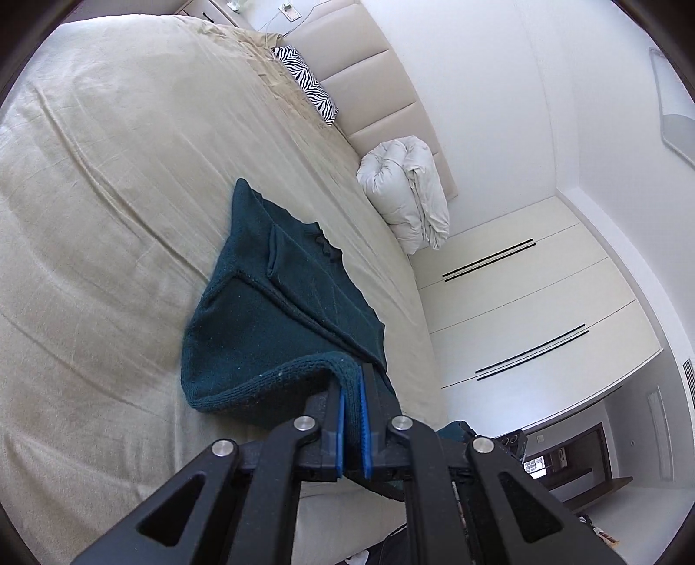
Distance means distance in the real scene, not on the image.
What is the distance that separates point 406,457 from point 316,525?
0.837 feet

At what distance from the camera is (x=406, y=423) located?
75 millimetres

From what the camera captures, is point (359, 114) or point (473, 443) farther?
point (359, 114)

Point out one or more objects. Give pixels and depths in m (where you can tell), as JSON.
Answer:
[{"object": "headboard", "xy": [378, 87], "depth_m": 1.363}, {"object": "bed", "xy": [108, 195]}, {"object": "dark teal sweater", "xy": [278, 304], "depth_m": 0.316}, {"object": "zebra pillow", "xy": [311, 82], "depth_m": 1.126}, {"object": "white wardrobe", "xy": [521, 304], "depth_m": 1.784}, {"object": "bundled white duvet", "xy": [408, 191], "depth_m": 1.330}]

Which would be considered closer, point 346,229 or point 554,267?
point 346,229

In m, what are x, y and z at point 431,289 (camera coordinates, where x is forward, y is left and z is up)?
(2.338, -0.762, 0.080)

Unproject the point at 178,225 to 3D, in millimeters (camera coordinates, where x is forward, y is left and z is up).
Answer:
(209, 160, 69)

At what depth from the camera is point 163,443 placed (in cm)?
12.9

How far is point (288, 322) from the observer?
0.325m

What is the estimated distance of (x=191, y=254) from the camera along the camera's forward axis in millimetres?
218

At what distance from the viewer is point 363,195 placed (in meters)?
1.260

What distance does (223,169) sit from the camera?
0.301 meters

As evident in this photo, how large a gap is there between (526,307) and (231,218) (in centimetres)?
213.1

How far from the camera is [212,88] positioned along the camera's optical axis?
0.320 m

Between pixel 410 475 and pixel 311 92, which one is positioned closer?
pixel 410 475

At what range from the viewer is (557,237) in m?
1.844

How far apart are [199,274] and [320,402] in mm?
195

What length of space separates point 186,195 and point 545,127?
280.4 cm
